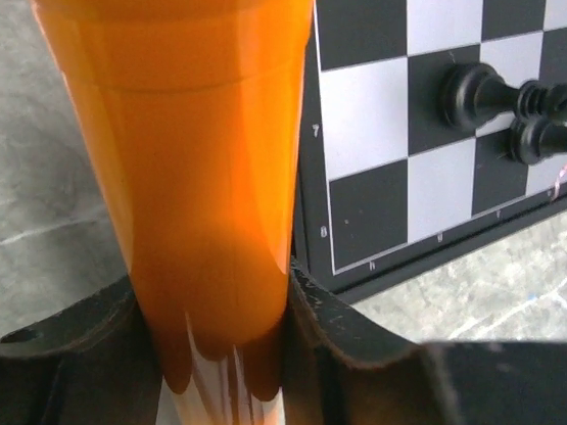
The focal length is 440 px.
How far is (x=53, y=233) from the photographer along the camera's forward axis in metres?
0.127

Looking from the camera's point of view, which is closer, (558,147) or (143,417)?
(143,417)

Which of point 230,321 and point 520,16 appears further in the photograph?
point 520,16

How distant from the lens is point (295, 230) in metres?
0.149

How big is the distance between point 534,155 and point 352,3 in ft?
0.361

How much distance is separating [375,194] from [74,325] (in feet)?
0.372

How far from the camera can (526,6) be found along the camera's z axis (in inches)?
6.83

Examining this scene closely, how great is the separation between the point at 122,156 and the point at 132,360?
0.146ft

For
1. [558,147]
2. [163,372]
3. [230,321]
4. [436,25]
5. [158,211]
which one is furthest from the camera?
[558,147]

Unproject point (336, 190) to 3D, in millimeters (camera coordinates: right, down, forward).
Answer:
(18, -8, 153)

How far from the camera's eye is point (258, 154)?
0.215 feet

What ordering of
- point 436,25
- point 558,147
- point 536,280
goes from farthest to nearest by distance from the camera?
point 536,280, point 558,147, point 436,25

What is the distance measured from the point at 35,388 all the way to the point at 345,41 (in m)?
0.125

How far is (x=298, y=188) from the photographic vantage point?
145 millimetres

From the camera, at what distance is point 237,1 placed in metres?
0.049

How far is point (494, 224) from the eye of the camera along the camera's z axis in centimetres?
20.5

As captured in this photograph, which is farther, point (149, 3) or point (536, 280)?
point (536, 280)

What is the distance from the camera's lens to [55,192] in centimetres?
12.4

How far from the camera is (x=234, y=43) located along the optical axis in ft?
0.171

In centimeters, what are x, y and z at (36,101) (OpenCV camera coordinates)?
(-6.9, -3.1, 11.5)

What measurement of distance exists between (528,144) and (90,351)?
7.39 inches

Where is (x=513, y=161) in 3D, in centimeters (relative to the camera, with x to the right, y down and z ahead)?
(9.8, -2.2, 19.8)
